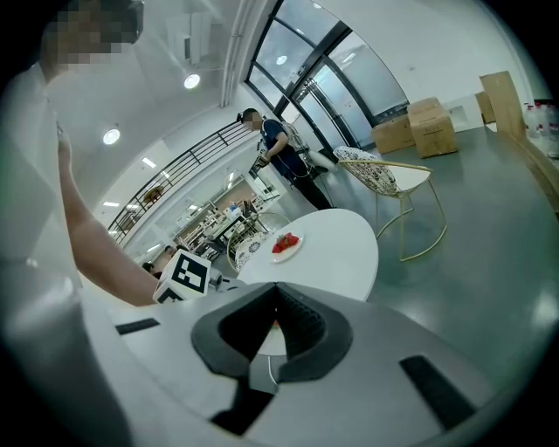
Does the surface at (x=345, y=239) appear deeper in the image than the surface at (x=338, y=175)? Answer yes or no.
No

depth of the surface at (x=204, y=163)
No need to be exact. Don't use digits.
Thirteen feet

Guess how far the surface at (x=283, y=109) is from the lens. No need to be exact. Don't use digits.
Twelve feet

